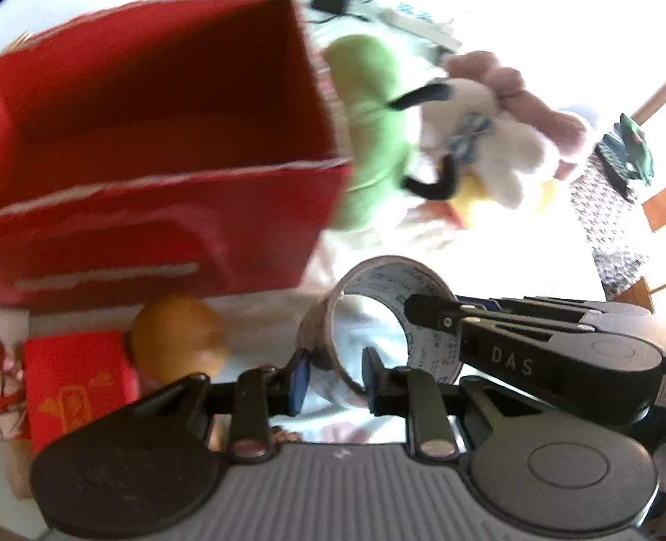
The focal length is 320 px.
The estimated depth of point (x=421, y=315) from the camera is 163 mm.
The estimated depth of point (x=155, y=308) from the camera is 145 mm.
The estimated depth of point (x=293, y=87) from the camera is 182 mm.
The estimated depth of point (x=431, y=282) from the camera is 158 mm.
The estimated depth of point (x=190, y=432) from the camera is 65 mm.
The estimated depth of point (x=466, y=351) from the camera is 124 mm.
